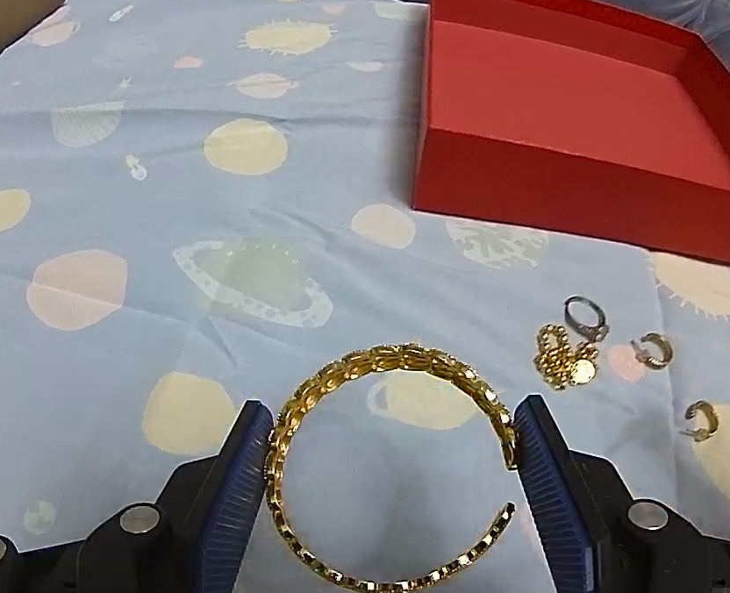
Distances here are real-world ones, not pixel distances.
Operator: Can you measure the point at column 521, row 376 to the point at column 224, row 182?
Robot: roughly 165 millimeters
Operator: Need depth of the point at column 224, row 182 from the camera.
Robot: I'd say 257 millimeters.
Operator: Guess how far the point at column 540, row 560 is from the lens.
Robot: Its depth is about 161 millimeters.
